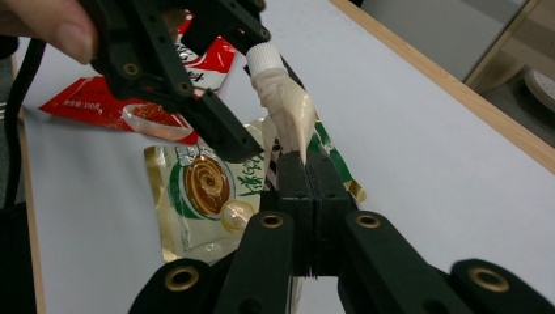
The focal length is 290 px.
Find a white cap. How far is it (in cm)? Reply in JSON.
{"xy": [262, 55], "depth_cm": 16.0}
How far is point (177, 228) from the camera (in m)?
0.227
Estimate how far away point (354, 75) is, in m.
0.407
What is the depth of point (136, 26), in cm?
12.7
